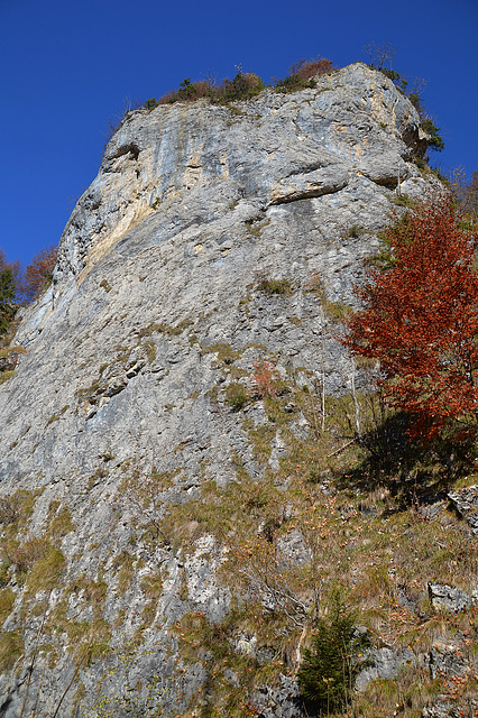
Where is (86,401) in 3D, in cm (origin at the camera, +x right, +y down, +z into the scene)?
(-692, 191, 1773)

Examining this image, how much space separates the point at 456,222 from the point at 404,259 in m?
8.39

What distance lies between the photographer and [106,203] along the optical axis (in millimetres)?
30078

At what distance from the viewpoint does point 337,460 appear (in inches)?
468

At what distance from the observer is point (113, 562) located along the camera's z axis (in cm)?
1123

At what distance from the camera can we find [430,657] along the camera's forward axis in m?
5.77

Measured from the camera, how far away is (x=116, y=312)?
22.8 meters

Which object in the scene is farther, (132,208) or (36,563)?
(132,208)

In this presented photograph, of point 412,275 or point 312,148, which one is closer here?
point 412,275

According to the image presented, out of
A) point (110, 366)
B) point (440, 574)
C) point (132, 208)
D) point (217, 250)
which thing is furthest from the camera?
point (132, 208)

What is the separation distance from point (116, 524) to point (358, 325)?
10.2 meters

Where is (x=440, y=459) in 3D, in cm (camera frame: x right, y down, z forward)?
(500, 249, 967)

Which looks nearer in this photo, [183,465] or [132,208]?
[183,465]

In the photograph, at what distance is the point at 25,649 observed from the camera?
10273 mm

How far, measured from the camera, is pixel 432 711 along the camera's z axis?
5105 millimetres

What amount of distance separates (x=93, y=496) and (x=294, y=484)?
24.4 ft

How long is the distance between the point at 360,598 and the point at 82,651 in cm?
684

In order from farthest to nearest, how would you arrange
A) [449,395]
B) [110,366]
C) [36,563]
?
1. [110,366]
2. [36,563]
3. [449,395]

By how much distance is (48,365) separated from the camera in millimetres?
22859

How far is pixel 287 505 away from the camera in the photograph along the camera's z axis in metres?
10.7

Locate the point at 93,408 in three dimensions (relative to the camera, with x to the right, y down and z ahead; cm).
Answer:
(-641, 220, 1719)

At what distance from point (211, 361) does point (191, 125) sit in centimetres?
2237

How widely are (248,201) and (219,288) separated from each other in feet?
25.6
